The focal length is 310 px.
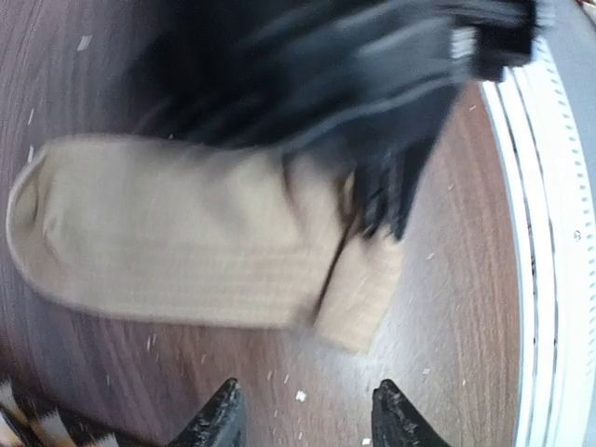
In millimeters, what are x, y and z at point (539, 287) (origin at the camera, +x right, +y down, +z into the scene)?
(169, 39, 182)

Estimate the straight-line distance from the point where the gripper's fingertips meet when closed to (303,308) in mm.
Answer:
51

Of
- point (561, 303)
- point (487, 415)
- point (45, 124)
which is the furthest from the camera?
point (561, 303)

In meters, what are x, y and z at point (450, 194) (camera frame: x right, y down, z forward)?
(0.082, -0.022, 0.166)

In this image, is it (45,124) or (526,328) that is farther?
(526,328)

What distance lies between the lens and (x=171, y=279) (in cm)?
12.9

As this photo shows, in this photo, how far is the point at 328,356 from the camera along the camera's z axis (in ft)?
0.468

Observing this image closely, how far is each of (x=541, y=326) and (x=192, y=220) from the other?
0.242 meters

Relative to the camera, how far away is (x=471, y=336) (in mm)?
164

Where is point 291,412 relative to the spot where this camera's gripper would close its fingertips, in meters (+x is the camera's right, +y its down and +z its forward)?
(-0.008, 0.035, 0.043)

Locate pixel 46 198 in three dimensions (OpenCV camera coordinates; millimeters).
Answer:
(-126, -16, 115)

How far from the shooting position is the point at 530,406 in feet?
0.579

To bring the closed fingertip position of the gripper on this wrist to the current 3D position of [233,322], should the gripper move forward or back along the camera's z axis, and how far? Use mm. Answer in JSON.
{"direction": "forward", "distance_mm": 41}

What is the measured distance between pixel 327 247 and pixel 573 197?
0.224 meters

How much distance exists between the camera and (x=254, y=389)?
5.25 inches

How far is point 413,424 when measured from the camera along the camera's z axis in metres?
0.065

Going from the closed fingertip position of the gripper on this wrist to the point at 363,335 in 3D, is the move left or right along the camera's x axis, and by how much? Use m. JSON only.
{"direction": "right", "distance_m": 0.024}

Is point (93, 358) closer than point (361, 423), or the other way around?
point (93, 358)

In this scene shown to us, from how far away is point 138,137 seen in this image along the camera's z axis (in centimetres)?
12.8

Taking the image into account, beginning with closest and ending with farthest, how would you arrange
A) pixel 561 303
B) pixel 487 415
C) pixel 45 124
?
1. pixel 45 124
2. pixel 487 415
3. pixel 561 303

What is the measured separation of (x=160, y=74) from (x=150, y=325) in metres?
0.121

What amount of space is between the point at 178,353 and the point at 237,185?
0.081m

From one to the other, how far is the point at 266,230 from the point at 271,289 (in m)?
0.026

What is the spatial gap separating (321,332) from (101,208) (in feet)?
0.378

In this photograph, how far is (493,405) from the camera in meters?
0.167

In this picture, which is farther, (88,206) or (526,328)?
(526,328)

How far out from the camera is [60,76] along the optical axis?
11.8cm
